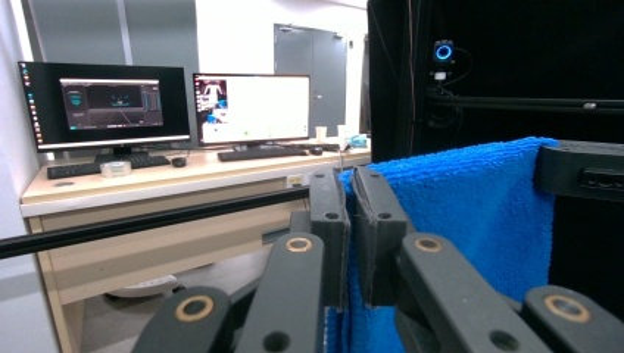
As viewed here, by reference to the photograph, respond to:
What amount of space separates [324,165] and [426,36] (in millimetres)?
711

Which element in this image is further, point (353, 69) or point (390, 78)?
point (353, 69)

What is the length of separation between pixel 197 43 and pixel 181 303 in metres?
1.92

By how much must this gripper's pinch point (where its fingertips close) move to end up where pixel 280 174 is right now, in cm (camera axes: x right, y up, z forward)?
(-15.5, 1.9, 132.9)

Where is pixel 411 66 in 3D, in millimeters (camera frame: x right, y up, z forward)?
(396, 442, 1279)

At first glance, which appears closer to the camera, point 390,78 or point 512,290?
point 512,290

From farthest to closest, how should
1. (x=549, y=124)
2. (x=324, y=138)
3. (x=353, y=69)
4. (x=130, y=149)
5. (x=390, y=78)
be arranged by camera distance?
(x=353, y=69) → (x=324, y=138) → (x=130, y=149) → (x=390, y=78) → (x=549, y=124)

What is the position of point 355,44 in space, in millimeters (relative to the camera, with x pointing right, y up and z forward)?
(658, 2029, 4896)

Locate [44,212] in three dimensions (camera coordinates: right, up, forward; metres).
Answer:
(-0.858, -0.115, 1.015)

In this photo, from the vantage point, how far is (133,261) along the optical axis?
1236mm

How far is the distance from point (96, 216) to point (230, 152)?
0.64m

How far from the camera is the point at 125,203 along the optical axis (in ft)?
3.73

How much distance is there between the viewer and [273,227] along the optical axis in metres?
1.53

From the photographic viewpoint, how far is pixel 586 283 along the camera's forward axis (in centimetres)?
101.8

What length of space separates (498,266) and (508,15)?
127.8 cm

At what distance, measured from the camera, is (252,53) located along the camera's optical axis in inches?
162.26

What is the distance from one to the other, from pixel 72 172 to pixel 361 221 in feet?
4.79

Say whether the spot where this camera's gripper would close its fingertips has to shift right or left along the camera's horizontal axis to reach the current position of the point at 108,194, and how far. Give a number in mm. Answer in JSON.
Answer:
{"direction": "left", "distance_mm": 711}

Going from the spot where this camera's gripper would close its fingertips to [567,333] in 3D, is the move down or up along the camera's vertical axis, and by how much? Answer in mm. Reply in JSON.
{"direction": "down", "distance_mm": 17}

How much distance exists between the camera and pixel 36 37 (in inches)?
55.50

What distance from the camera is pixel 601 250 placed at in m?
0.97

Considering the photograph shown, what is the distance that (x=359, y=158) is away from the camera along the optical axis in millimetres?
1702

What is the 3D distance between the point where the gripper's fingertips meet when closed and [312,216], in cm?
3.3

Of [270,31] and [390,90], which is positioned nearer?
[390,90]

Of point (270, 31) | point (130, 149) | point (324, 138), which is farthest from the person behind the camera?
point (270, 31)

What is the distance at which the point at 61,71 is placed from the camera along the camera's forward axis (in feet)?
4.23

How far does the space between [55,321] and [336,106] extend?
173.29 inches
